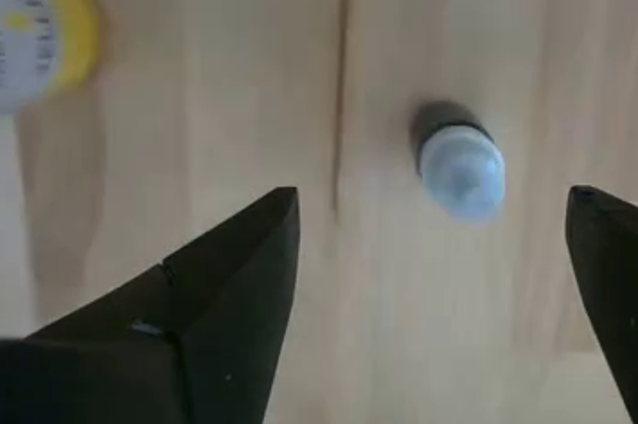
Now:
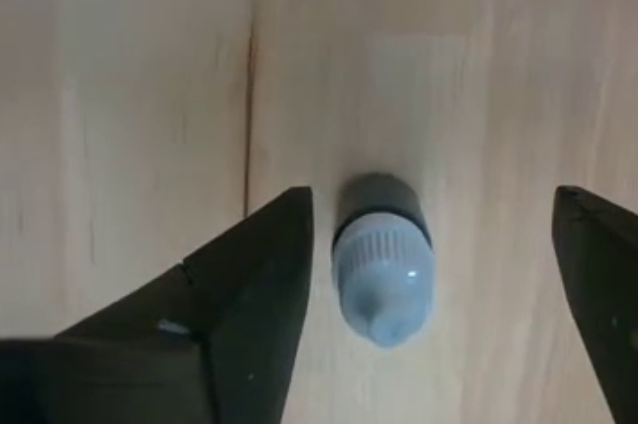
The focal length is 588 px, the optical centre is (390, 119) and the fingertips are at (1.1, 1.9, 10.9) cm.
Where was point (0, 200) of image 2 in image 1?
[138, 126]
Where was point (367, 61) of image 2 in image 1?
[441, 9]
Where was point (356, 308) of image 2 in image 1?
[446, 186]
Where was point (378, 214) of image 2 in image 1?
[455, 127]
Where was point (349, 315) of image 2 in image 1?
[438, 193]
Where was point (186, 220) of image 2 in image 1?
[288, 141]
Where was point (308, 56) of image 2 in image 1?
[392, 5]
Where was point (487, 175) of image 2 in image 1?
[541, 102]
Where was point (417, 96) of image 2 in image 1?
[483, 36]
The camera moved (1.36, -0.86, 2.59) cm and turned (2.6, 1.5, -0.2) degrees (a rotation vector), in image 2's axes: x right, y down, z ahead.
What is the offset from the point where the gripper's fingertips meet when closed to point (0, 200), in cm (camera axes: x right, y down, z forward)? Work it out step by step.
Match in image 1: (138, 126)
Lens distortion: small
Corrected for the turn = (138, 126) rotated by (-2.6, -1.5, 0.2) degrees = (119, 152)
Disparity in x = 119 - 0 = 119 px
Pixels from centre = 119 - 390 = -271 px
Depth = (focal length * move right - pixels from centre * move ahead) / disparity = (588 * 1.36 - (-271) * 2.59) / 119 = (799.68 - (-701.89)) / 119 = 1501.57 / 119 = 12.6 cm
Right of the camera ≈ -8.5 cm
Down from the camera ≈ 1.8 cm
Offset = (right, down, depth) - fingertips = (-8.5, 1.8, 12.6) - (1.1, 1.9, 10.9) = (-9.6, -0.1, 1.7) cm
Is that point where the fingertips would close? no
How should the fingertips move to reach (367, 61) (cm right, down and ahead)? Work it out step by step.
Match in image 1: (441, 9)
Lens distortion: small
Corrected for the turn = (441, 9) rotated by (-2.6, -1.5, 0.2) degrees = (426, 37)
Disparity in x = 426 - 367 = 59 px
Pixels from centre = 426 - 390 = 36 px
Depth = (focal length * move right - pixels from centre * move ahead) / disparity = (588 * 1.36 - 36 * 2.59) / 59 = (799.68 - 93.24) / 59 = 706.44 / 59 = 12.0 cm
Right of the camera = (x - centre x) * depth / focal length = (367 - 390) * 12.0 / 588 = -0.5 cm
Down from the camera = (y - centre y) * depth / focal length = (61 - 119) * 12.0 / 588 = -1.2 cm
Offset = (right, down, depth) - fingertips = (-0.5, -1.2, 12.0) - (1.1, 1.9, 10.9) = (-1.6, -3.1, 1.1) cm
Is that point where the fingertips would close? no
